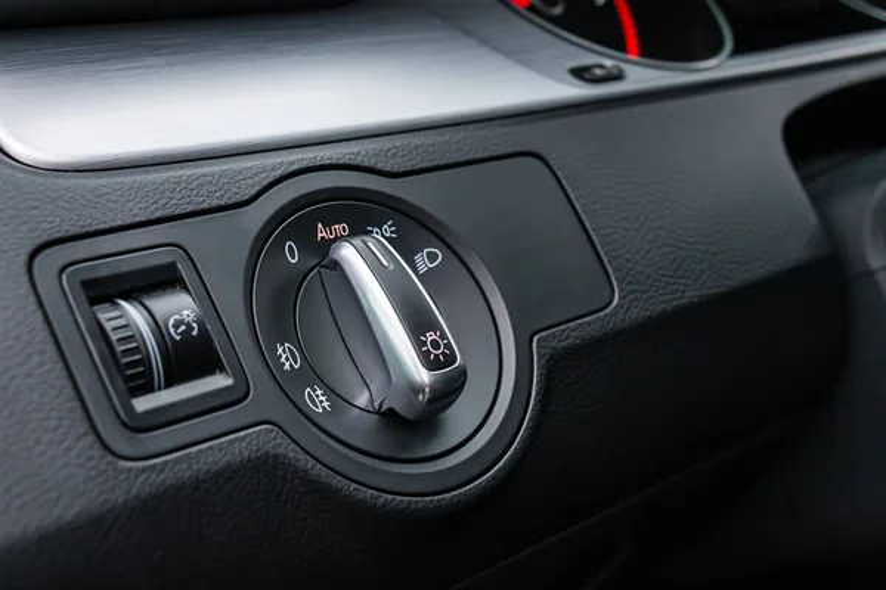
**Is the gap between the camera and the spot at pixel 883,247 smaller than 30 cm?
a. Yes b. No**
b

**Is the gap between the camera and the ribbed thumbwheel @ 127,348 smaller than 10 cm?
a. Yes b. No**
b

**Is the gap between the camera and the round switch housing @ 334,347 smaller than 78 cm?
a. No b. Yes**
b

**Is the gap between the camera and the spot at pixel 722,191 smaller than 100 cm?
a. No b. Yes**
b

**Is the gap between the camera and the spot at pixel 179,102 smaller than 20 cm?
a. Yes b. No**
b

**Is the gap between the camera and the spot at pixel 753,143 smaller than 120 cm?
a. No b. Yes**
b

